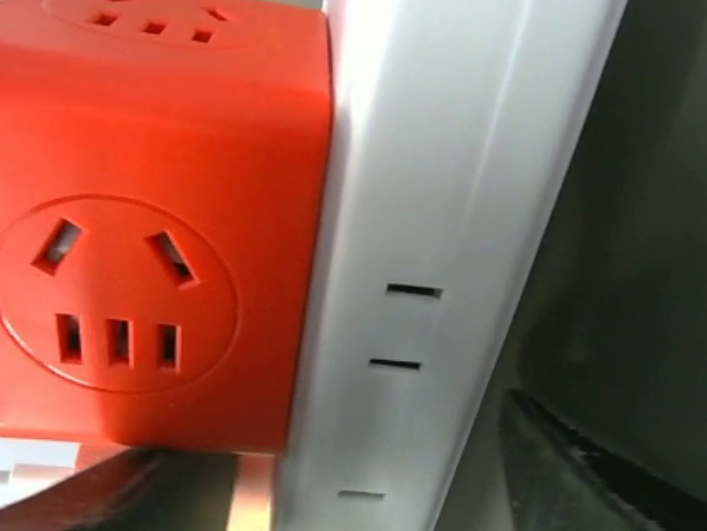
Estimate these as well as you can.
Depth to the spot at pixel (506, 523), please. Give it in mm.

It's 169 millimetres away.

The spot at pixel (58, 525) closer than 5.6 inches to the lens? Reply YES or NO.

YES.

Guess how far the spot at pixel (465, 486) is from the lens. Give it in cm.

About 18.4 centimetres from the camera.

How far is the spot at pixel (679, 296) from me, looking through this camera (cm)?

It's 11.2 centimetres away.

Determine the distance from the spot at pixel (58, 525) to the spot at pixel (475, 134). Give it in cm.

It's about 6.6 centimetres.

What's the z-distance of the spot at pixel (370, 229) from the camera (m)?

The camera is 0.086 metres from the spot at pixel (370, 229).

